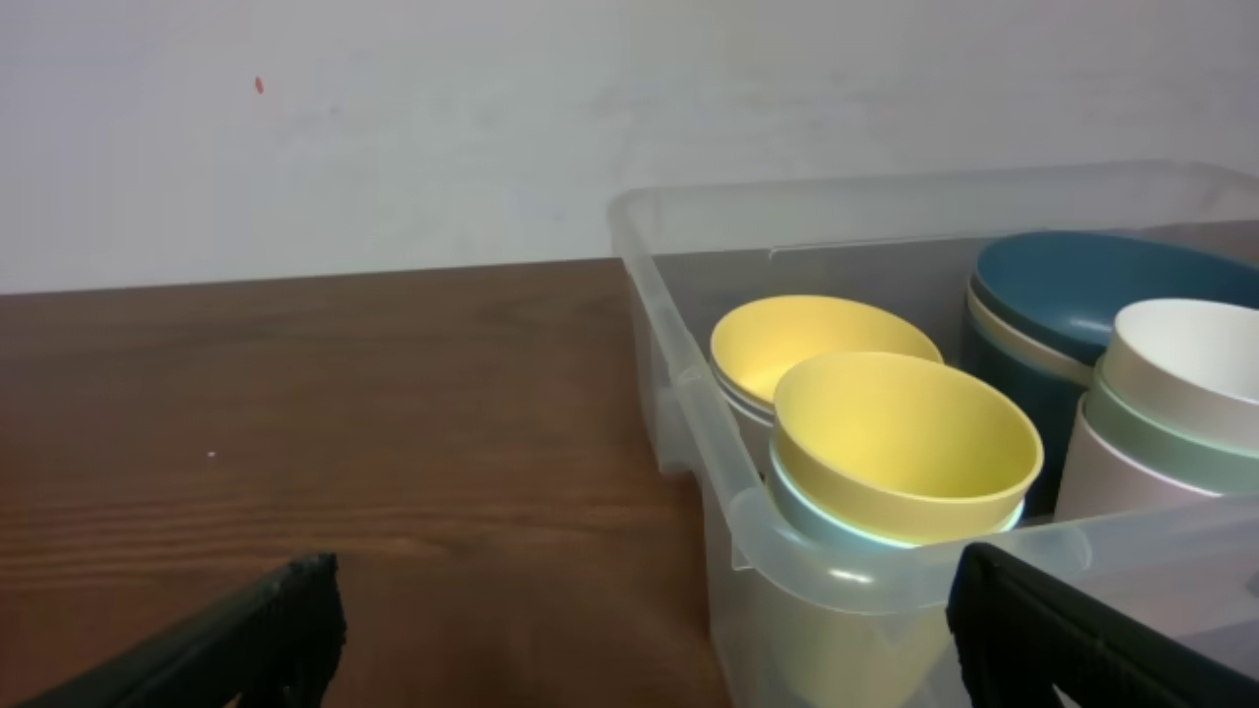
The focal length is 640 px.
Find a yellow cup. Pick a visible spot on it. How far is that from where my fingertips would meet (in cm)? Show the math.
Where the fingertips would meet: pixel (628, 582), depth ≈ 9.5 cm
Yellow cup: pixel (905, 451), depth ≈ 22.0 cm
Ahead = object depth − fingertip depth = 22.0 − 9.5 = 12.5 cm
Right of the fingertips ≈ 9.4 cm
Down from the fingertips ≈ -0.1 cm
Straight-line distance = √(ahead² + right² + down²) = √(12.5² + 9.4² + (-0.1)²) = 15.6 cm
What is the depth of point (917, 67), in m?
0.571
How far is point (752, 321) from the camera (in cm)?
37.4
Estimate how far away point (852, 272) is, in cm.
40.3
